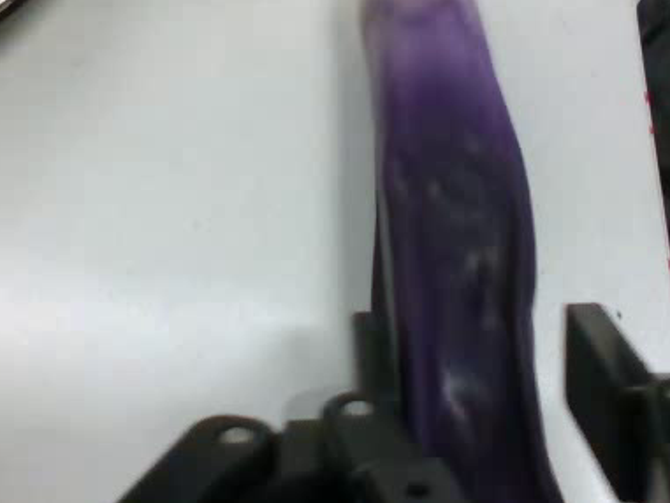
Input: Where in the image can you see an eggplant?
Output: [442, 139]
